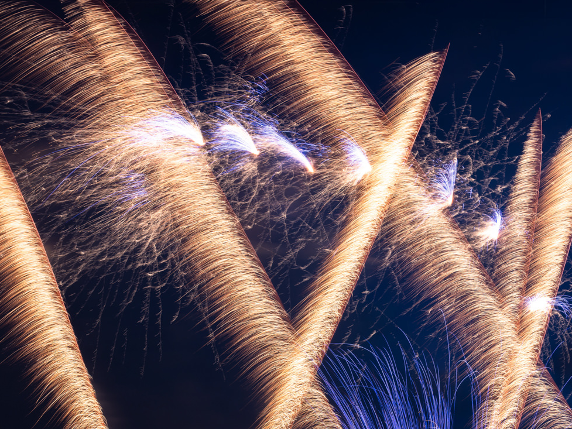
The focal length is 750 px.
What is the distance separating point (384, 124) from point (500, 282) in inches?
156

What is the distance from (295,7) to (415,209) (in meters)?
4.43

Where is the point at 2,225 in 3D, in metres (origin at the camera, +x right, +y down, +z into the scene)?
(-5.23, 0.23, 14.26)

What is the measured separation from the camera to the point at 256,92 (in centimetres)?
1386

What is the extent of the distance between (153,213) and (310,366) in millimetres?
4252

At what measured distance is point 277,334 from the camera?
45.7 feet

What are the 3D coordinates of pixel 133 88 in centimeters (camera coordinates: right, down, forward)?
(-277, -229, 1417)

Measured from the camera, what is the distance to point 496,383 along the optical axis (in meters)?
15.3

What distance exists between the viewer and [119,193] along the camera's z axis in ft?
48.9

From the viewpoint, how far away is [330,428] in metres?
14.4

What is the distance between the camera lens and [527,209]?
1520 cm

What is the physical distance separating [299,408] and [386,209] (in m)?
4.25

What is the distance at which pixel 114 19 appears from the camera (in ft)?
46.5

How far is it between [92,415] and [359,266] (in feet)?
19.0

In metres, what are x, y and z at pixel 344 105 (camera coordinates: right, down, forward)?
(1.12, -2.07, 14.42)

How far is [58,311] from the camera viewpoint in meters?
14.0

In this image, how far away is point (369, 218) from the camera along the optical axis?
14.6 metres

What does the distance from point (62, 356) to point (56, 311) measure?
841 mm
